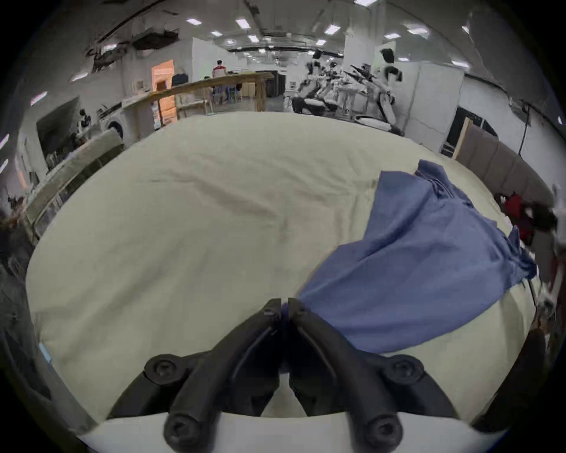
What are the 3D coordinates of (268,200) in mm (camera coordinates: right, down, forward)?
(-21, -38, 238)

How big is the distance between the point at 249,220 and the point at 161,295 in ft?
0.45

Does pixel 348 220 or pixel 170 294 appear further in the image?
pixel 348 220

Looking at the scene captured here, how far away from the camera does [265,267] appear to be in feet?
0.54

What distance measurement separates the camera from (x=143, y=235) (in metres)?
0.18

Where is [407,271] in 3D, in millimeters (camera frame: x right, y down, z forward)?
(150, 53, 162)

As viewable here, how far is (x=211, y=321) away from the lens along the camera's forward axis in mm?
125

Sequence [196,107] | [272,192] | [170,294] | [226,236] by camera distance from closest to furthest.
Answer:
[170,294]
[226,236]
[272,192]
[196,107]

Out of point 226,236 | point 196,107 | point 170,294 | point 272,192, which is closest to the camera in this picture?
point 170,294

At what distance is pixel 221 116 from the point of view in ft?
2.41

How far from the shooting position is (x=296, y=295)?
0.15 metres

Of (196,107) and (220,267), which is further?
(196,107)

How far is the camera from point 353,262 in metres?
0.17

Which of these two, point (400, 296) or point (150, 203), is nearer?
point (400, 296)

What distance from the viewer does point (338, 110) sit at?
368.7cm

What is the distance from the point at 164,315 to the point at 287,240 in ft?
0.51

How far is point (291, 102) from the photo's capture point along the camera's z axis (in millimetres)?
2982

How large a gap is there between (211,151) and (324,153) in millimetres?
286

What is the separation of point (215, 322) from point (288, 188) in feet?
0.69

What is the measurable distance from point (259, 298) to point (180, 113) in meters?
3.27

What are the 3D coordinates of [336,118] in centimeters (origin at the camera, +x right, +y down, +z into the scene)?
(117.6, -238.6, 307.3)

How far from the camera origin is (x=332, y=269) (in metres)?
0.17

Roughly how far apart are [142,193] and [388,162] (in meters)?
0.62
